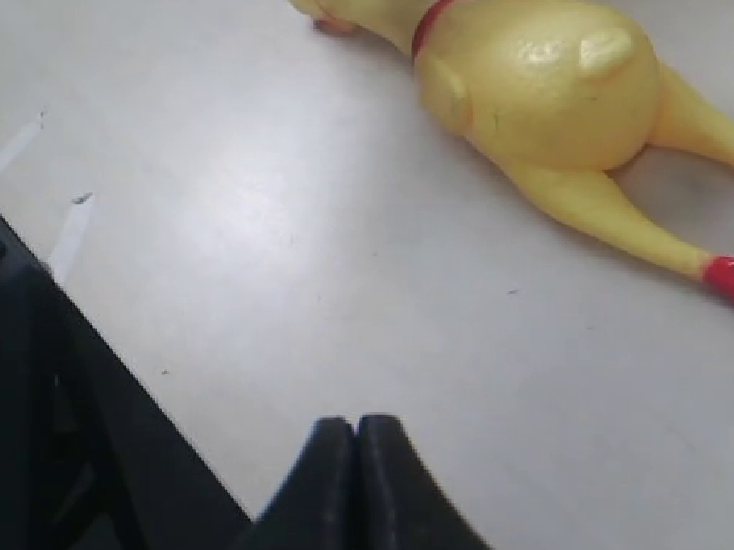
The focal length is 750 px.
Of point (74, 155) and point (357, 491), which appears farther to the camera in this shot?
point (74, 155)

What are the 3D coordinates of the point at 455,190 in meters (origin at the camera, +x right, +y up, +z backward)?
(0.048, 0.046, -0.408)

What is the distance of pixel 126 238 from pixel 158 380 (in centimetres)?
11.1

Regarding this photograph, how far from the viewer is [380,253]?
408mm

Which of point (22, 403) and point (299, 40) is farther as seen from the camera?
point (299, 40)

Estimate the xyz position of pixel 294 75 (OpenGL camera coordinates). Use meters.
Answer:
(-0.048, 0.132, -0.498)

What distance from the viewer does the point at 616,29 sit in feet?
1.062

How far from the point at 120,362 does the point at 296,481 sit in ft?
1.250

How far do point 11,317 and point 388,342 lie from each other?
0.808 feet

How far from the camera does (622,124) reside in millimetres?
337

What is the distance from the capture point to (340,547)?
0.264 feet

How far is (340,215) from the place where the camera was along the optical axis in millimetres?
430

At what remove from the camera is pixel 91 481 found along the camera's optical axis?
0.486m

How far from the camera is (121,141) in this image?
0.533 m

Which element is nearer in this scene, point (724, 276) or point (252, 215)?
point (724, 276)

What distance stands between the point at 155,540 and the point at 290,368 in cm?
14.4

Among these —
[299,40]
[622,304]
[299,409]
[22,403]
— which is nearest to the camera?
[622,304]

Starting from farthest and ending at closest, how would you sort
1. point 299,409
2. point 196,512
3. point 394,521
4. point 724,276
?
1. point 196,512
2. point 299,409
3. point 724,276
4. point 394,521

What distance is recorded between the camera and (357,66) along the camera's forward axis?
48.0 cm

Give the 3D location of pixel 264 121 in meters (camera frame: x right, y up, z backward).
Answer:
(-0.067, 0.100, -0.489)

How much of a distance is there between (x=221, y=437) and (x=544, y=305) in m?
0.178

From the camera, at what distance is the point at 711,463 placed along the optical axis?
0.303 m

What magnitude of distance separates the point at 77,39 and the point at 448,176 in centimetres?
37.2
